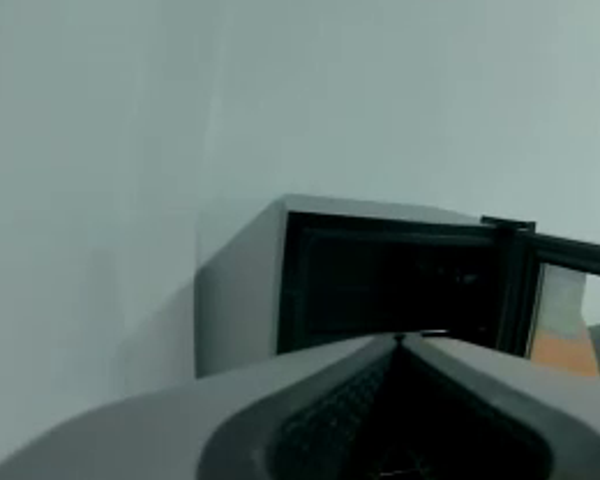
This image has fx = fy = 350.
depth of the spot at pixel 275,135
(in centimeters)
76.6 cm.

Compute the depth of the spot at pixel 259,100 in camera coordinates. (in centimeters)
74.6 cm.

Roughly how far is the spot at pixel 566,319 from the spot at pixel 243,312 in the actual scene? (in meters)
0.676 m.

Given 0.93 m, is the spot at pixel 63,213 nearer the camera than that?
Yes.

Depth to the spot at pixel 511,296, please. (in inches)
18.7 in.

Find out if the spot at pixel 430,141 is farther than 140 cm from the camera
No.

